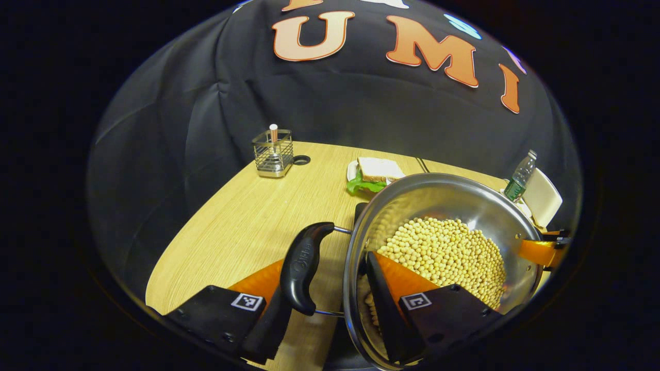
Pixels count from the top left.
Need depth of the surface at [383, 147] from the camera. In cm, please. Format: JSON
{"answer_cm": 61.2}

Estimate the distance that separates the surface at [383, 147] and the surface at [411, 142]. In cm, please. Format: JSON
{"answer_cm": 11.8}

From the camera, how far is the surface at [411, 142], in cm? Format: JSON
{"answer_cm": 54.5}

Please verify whether the lens is less than 100cm from the surface at [389, 148]. Format: JSON
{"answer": true}

